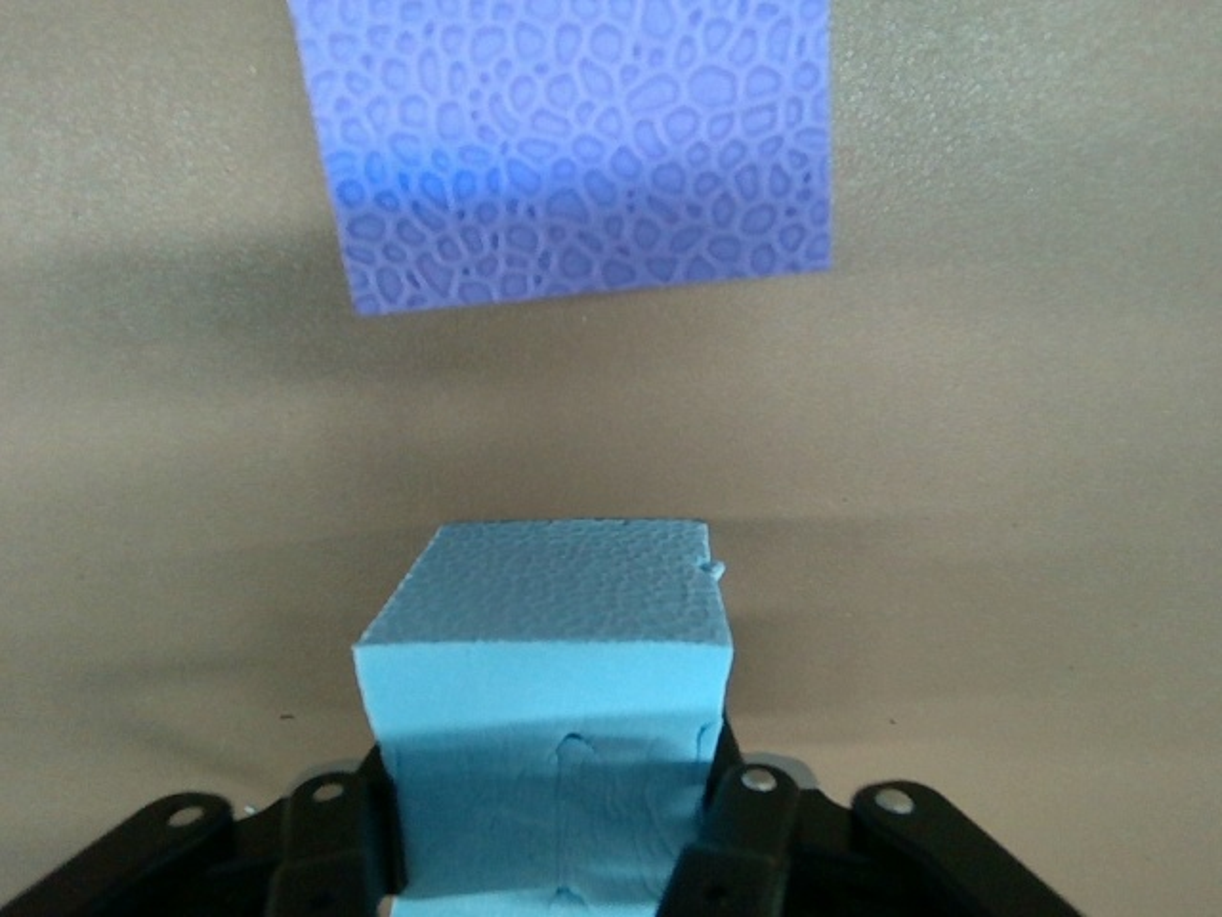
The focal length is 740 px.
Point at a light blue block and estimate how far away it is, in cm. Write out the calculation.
Pixel: (545, 660)
Edge pixels: (372, 720), (721, 715)
Span in the image = √((721 − 372)² + (720 − 715)²) = 349 px
True span ≈ 5.4 cm
Depth = focal length × true span / span in the image = 740 × 5.4 / 349 = 11.4 cm
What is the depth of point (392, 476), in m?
0.16
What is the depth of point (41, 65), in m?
0.13
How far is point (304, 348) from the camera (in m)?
0.15
